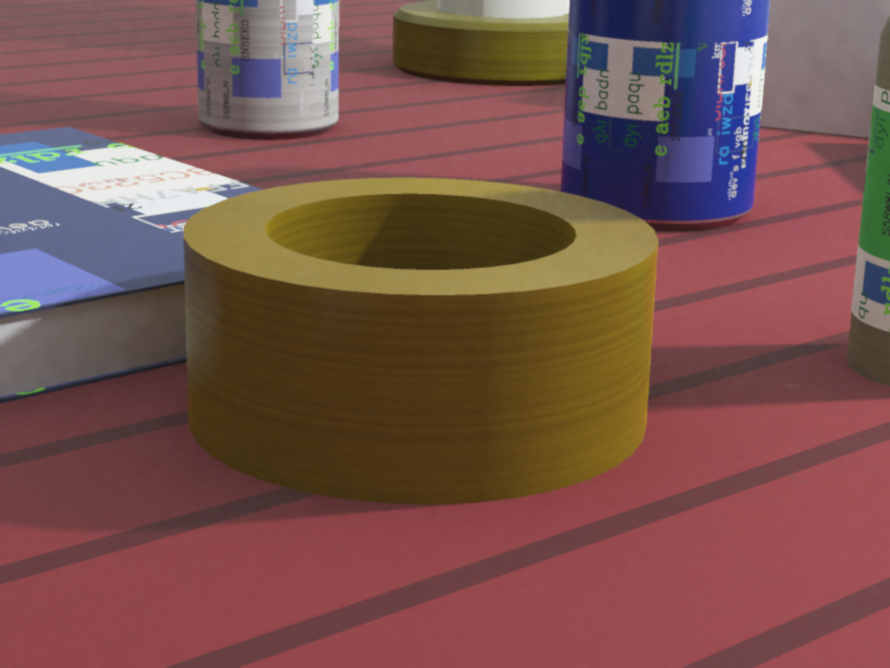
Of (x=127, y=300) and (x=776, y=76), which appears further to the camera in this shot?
(x=776, y=76)

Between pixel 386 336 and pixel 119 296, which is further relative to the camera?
pixel 119 296

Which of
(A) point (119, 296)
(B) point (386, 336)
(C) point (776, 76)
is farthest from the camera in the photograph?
(C) point (776, 76)

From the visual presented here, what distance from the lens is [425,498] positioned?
35.6 cm

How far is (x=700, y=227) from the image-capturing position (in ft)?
1.96

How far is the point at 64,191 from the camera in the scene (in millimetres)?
534

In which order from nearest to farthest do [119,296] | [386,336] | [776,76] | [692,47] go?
[386,336], [119,296], [692,47], [776,76]

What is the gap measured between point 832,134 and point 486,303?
1.601ft

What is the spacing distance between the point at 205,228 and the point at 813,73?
47.0cm

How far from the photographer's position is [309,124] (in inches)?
29.42

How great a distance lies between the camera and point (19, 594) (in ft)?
1.02

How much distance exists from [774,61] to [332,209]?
42.5cm

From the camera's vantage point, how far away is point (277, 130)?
29.17 inches

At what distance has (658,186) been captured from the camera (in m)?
0.59

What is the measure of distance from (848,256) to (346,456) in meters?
0.28

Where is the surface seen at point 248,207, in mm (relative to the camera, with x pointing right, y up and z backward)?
(-50, 32, -413)

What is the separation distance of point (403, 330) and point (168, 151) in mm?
396

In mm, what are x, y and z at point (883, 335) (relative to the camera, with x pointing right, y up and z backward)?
(118, 0, -437)

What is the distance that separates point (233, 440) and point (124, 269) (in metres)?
0.10

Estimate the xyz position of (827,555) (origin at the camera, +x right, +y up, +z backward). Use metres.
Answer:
(0.079, -0.046, -0.337)

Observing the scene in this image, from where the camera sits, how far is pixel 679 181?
1.929ft

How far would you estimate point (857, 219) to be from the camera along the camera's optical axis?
24.52 inches
